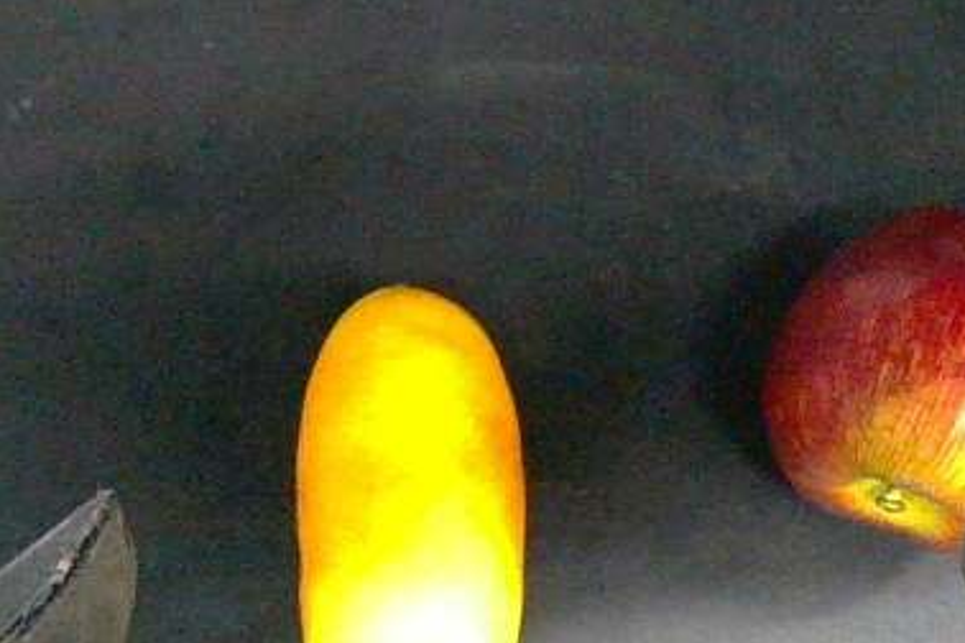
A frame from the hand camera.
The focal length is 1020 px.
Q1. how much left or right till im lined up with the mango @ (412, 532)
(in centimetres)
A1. left by 1.6 cm

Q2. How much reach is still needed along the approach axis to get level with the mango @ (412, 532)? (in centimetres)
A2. approximately 8.9 cm

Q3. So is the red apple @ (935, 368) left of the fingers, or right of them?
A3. right

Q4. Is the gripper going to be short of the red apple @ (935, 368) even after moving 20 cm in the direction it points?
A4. no

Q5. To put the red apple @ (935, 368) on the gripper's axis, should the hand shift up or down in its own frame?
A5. down

